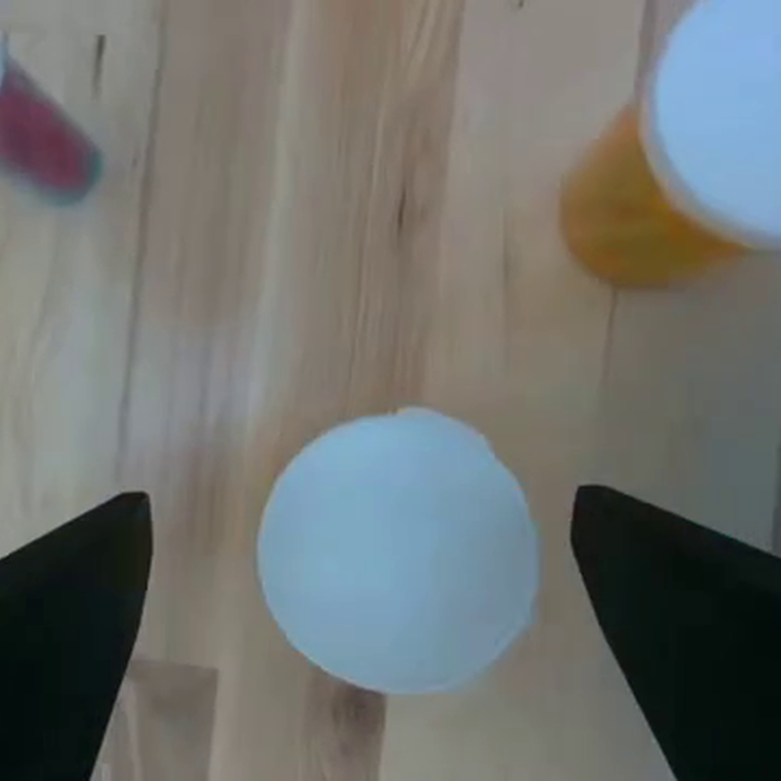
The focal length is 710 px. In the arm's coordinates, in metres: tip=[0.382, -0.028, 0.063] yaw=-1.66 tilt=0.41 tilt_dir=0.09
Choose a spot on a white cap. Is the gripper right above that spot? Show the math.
White cap: pixel (398, 554)
Where the gripper would land: (357, 518)
Error right in the image ≈ 0.007 m
Error up in the image ≈ -0.005 m
Image right, in the arm's axes = (cos(yaw), sin(yaw)) = (cos(-1.66), sin(-1.66)) = (-0.089, -0.996)
Image up, in the arm's axes = (-sin(yaw), cos(yaw)) = (0.996, -0.089)
Move = error right · image right + error up · image up = 0.007 · (-0.089, -0.996) + (-0.005) · (0.996, -0.089) = (-0.006, -0.007) m
Target = tip + move = (0.382, -0.028) + (-0.006, -0.007) = (0.376, -0.035) m
Length of the move = √((-0.006)² + (-0.007)²) = 0.009 m
Lined up (within 0.02 m)? 0.009 < 0.02, so yes
